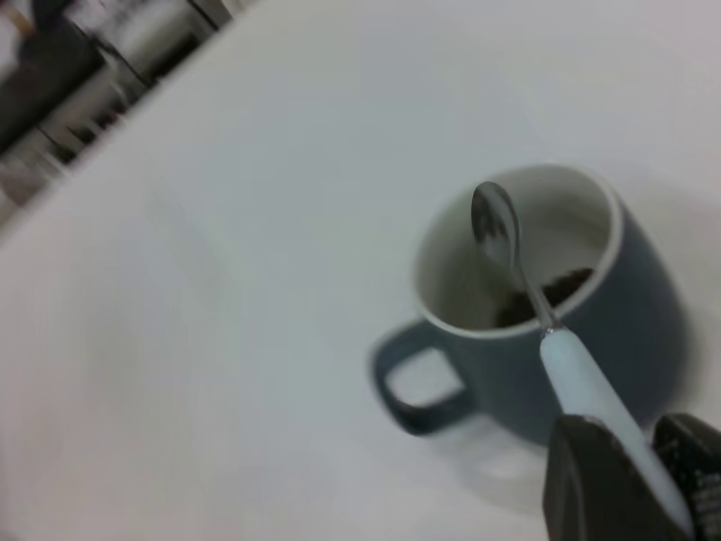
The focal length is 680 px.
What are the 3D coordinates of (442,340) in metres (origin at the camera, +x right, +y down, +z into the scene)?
(0.031, 0.023, 0.240)

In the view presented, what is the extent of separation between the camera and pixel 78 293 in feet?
1.92

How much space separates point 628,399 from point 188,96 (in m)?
0.56

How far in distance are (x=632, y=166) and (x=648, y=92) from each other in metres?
0.05

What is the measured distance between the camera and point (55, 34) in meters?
1.29

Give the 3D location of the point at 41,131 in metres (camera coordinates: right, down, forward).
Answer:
(-0.513, -0.239, 1.133)

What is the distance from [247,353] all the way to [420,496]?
159 mm

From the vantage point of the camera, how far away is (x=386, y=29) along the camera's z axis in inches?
21.98

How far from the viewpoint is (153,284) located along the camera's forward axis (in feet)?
1.73

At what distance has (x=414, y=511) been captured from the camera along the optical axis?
0.30m

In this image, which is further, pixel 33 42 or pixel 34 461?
pixel 33 42

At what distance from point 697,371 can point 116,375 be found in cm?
37.2

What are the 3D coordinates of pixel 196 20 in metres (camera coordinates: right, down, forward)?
(-0.260, -0.422, 1.139)

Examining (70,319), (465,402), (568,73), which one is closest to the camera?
(465,402)

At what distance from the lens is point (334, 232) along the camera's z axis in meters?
0.44

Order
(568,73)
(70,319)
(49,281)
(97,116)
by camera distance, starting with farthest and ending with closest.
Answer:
(97,116), (49,281), (70,319), (568,73)

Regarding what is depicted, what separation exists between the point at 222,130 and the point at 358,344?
12.29 inches

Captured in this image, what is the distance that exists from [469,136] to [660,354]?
0.707 feet

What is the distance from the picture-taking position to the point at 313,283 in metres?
0.43

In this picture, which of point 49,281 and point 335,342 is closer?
point 335,342

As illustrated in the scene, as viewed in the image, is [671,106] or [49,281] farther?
[49,281]

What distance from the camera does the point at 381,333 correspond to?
374mm

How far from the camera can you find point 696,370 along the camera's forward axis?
27.1 cm
